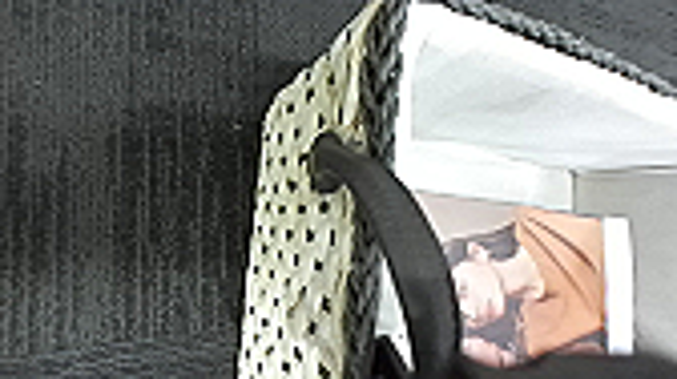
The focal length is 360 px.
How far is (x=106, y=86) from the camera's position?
9.52 inches

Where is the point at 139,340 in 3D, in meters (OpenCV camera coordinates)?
(-0.132, 0.096, 0.243)

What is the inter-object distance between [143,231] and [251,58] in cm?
15.5

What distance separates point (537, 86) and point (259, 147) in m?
0.194

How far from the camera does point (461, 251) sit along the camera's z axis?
0.236m

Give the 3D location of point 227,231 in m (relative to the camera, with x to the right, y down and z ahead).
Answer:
(-0.080, 0.024, 0.273)

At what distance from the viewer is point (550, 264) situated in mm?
274

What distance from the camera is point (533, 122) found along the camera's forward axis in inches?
10.43

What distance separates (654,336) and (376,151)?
1.217 ft

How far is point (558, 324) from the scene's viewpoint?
27.3 centimetres

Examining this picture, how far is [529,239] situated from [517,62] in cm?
14.1

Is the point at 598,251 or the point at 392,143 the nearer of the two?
the point at 392,143

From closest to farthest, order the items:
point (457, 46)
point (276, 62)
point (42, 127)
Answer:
point (457, 46) < point (42, 127) < point (276, 62)

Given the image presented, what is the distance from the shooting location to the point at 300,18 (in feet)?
1.006

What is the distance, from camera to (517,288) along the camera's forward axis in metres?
0.257

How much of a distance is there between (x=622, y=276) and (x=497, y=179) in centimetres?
13.4

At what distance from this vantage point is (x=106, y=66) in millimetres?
242

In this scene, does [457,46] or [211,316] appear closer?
[457,46]

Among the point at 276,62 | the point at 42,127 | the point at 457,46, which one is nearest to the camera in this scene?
the point at 457,46

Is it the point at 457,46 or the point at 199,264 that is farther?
the point at 199,264

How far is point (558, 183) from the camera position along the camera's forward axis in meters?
0.408

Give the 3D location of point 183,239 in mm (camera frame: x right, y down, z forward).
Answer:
(-108, 29, 259)

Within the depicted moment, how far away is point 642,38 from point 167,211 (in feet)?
2.341
